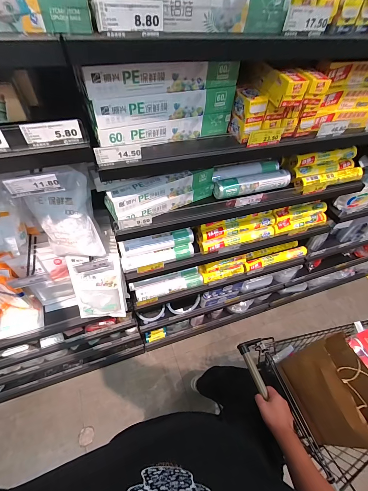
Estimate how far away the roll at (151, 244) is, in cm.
83.2
